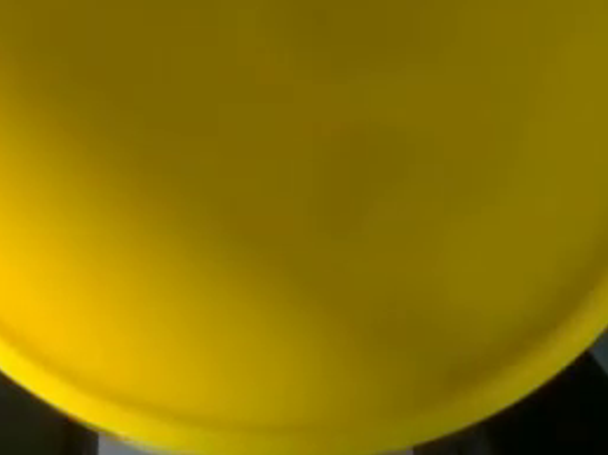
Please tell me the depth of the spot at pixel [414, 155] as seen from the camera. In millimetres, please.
70
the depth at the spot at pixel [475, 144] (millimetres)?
70
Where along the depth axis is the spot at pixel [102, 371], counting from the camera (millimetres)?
60
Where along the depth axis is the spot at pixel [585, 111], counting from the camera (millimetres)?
71
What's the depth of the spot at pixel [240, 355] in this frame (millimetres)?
63
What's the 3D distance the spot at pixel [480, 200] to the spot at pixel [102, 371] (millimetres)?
35
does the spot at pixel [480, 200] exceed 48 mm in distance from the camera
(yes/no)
Yes.
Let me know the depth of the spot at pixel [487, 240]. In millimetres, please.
68
